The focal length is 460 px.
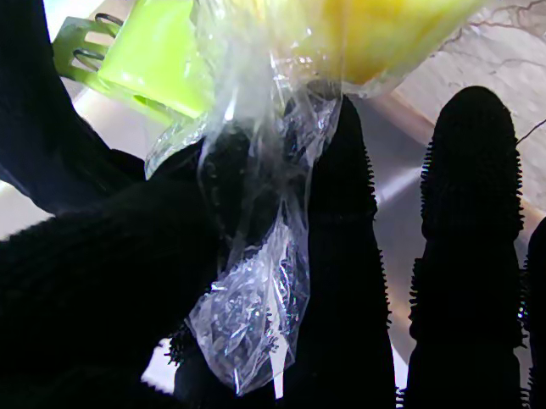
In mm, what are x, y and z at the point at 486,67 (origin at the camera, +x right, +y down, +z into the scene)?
(147, -95, 299)

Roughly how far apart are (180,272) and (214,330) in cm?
3.7

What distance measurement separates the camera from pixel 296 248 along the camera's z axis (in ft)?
0.345

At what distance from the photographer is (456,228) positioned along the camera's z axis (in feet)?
0.324

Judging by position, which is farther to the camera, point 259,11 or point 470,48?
point 470,48

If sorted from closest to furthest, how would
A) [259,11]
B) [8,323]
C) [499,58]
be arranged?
1. [8,323]
2. [259,11]
3. [499,58]

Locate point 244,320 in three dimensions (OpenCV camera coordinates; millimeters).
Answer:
(-6, 26, 107)

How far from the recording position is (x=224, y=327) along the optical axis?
0.355 feet

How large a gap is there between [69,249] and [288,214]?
0.159ft

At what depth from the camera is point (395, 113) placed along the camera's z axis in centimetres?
62.2

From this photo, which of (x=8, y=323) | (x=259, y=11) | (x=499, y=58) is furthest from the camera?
(x=499, y=58)

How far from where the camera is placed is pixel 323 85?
4.13 inches

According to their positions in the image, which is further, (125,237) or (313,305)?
(313,305)

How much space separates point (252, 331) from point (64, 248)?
2.12 inches

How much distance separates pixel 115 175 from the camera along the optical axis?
0.191m

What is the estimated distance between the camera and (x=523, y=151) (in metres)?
0.363

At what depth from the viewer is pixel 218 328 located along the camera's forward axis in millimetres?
108

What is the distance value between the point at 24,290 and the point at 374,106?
63.2 cm

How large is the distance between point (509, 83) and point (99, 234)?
0.960 feet

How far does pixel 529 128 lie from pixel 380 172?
0.291 meters

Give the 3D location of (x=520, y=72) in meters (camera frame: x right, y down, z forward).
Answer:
(0.149, -0.080, 0.258)

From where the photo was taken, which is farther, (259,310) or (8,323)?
(259,310)

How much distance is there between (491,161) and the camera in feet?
0.317
